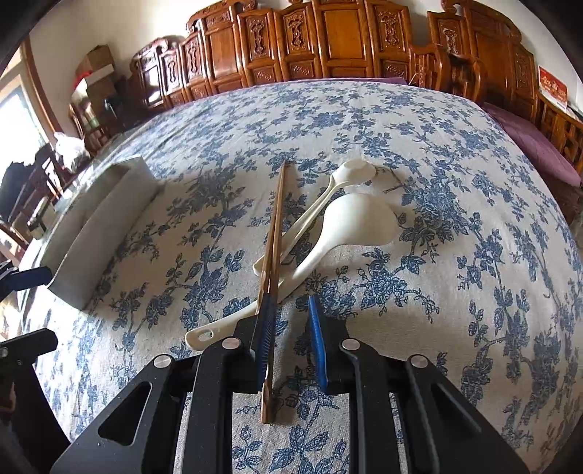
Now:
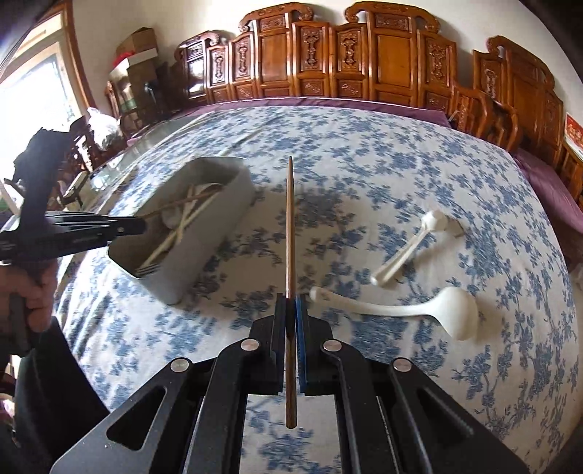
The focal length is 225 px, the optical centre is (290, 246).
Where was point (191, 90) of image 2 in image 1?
[150, 99]
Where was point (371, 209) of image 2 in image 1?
[267, 177]
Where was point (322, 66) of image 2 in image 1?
[270, 52]
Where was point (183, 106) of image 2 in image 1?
[144, 116]
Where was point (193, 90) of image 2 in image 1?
[152, 99]
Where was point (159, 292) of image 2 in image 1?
[69, 299]
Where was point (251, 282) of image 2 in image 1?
[131, 280]
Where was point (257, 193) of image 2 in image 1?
[160, 187]
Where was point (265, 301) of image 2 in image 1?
[138, 299]
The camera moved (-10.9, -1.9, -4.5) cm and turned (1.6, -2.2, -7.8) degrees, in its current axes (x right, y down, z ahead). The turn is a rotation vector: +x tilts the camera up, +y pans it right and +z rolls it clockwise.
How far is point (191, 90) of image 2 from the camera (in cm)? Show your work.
Match in image 1: (150, 99)
Lens distortion: too large to triangulate
Estimated depth ≈ 137.9 cm
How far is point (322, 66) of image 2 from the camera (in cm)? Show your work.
Match in image 1: (270, 52)
Lens distortion: too large to triangulate
Estimated depth ≈ 95.5 cm
